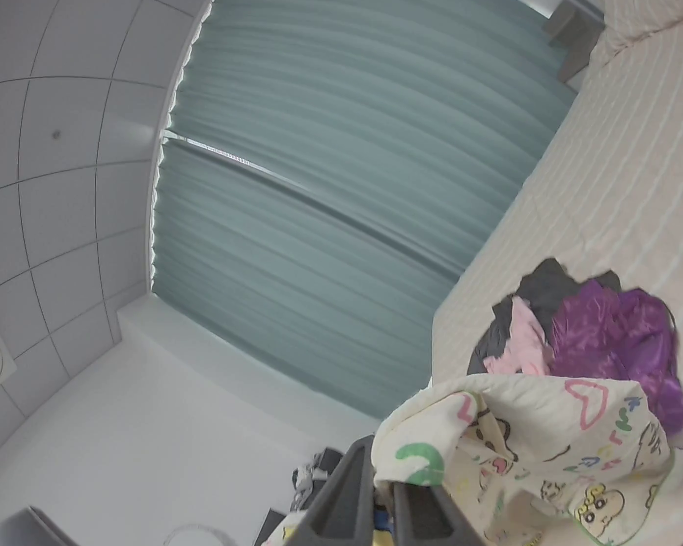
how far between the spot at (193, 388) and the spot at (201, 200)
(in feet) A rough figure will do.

around 5 ft

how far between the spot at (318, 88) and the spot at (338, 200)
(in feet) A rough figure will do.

around 2 ft

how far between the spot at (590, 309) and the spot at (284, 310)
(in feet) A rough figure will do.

around 6 ft

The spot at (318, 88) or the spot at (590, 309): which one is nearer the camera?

the spot at (590, 309)

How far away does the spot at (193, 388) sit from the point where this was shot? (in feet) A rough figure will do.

around 7 ft

